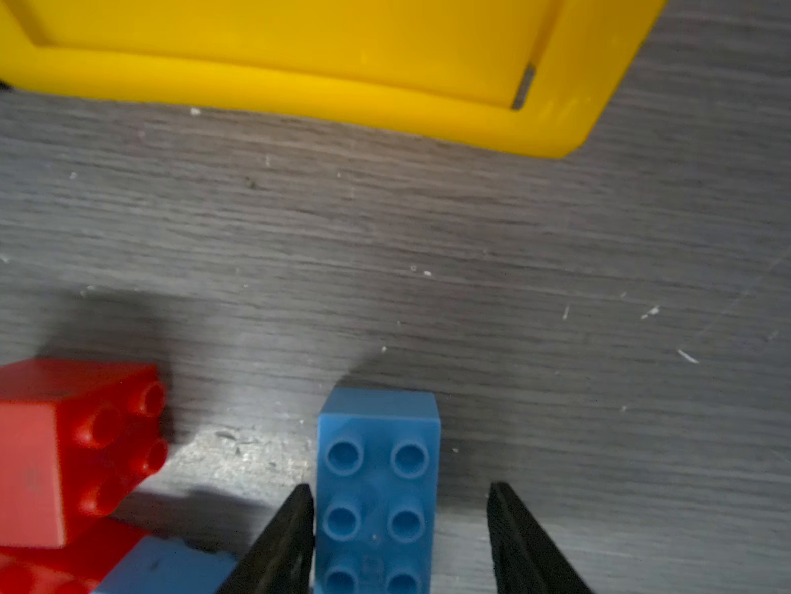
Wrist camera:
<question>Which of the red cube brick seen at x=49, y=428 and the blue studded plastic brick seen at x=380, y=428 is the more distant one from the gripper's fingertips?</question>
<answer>The red cube brick.</answer>
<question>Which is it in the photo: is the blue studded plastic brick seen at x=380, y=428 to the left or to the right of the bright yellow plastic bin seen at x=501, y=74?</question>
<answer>Left.</answer>
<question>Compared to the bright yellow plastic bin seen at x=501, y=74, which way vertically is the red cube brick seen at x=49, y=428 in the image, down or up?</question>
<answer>Down.</answer>
